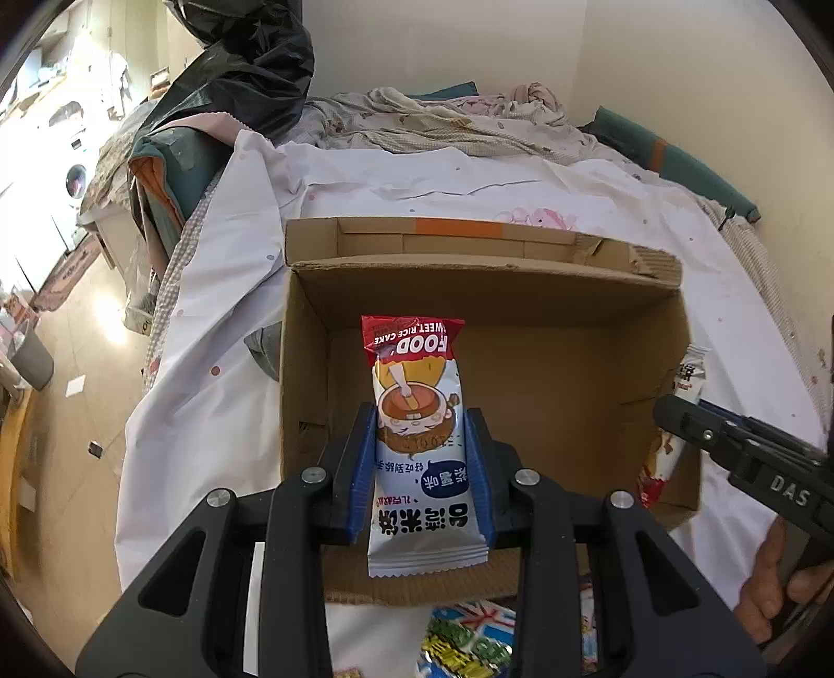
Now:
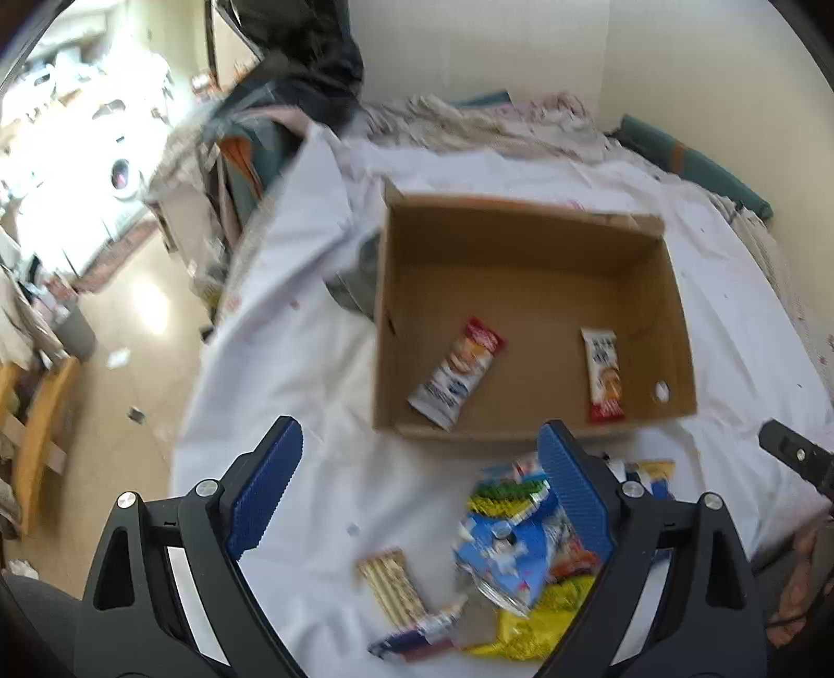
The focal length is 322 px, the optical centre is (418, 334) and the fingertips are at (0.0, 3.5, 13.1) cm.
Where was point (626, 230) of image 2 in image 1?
[633, 283]
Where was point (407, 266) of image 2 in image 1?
[338, 331]
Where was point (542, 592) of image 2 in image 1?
out of view
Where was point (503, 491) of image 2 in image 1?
[462, 637]
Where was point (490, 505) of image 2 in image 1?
[448, 652]
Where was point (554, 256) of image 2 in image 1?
[533, 311]
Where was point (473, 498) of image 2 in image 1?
[429, 634]
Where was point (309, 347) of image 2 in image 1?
[233, 429]
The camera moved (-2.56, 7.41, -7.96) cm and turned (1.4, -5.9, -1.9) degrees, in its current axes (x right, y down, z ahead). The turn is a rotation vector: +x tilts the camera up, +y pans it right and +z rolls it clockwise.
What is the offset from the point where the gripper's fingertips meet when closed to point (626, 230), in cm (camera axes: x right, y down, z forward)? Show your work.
In image 1: (633, 283)
Lens distortion: too large to triangulate
Depth by eye ≈ 25.0 cm
Right of the camera ≈ 19.9 cm
Down from the camera ≈ -9.9 cm
Offset = (right, down, depth) - fingertips = (19.9, -9.9, 25.0) - (0.0, 3.5, 13.1) = (19.9, -13.4, 11.9) cm
Between the fingers? no
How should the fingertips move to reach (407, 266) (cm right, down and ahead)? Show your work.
In image 1: (338, 331)
Lens distortion: small
Corrected for the turn = (338, 331) rotated by (-1.4, 5.9, 1.9) degrees = (372, 337)
Disparity in y = 337 - 266 = 71 px
Pixels from centre = 337 - 334 = 3 px
Depth = (focal length × move down - pixels from centre × move ahead) / disparity = (322 × 7.41 - 3 × (-7.96)) / 71 = (2386.02 - (-23.88)) / 71 = 2409.9 / 71 = 33.9 cm
Right of the camera = (x - centre x) × depth / focal length = (407 - 418) × 33.9 / 322 = -1.2 cm
Down from the camera = (y - centre y) × depth / focal length = (266 - 334) × 33.9 / 322 = -7.2 cm
Offset = (right, down, depth) - fingertips = (-1.2, -7.2, 33.9) - (0.0, 3.5, 13.1) = (-1.2, -10.7, 20.8) cm
Between the fingers? no
